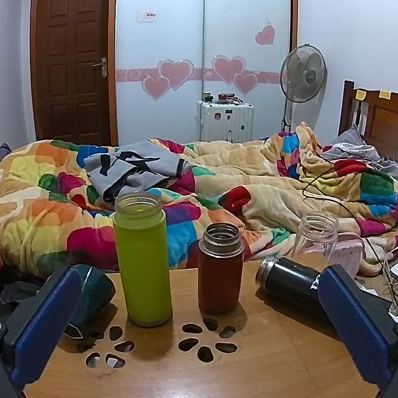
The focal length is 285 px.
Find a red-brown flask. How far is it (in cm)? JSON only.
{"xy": [220, 268], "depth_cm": 34.6}
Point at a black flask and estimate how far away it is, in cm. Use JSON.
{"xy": [286, 281], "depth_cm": 37.8}
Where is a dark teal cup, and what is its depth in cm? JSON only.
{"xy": [91, 292], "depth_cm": 33.6}
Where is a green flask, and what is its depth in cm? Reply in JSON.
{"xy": [142, 264], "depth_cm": 31.6}
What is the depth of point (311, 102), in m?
2.106
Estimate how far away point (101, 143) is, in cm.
282.1
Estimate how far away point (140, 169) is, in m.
0.915
